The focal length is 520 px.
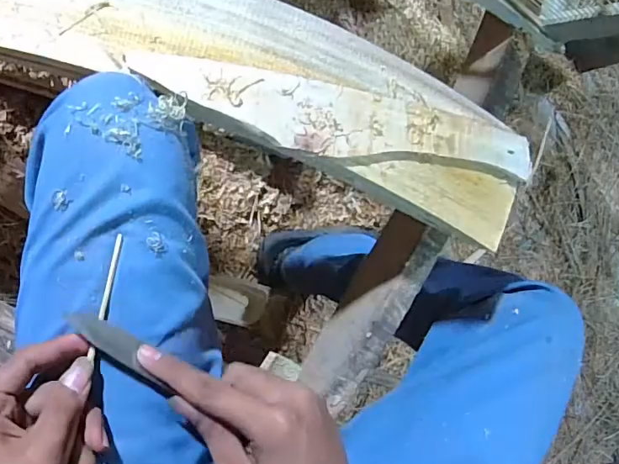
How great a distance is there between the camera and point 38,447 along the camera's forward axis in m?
0.225

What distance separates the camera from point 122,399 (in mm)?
289

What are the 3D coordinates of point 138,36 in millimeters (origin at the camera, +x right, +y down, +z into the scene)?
(-125, -166, 390)

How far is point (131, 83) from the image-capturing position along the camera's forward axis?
0.337 meters

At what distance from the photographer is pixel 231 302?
0.868 meters

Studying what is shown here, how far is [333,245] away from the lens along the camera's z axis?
86.8 centimetres

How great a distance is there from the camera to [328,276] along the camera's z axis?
0.802m

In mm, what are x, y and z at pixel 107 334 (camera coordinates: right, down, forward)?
(-119, 60, 284)

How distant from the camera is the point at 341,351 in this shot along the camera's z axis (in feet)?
1.813

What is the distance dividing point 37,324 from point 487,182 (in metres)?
0.392

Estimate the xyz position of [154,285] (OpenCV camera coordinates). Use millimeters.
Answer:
(-96, 33, 308)

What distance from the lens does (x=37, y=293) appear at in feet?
0.970

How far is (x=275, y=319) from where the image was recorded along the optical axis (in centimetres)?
89.7
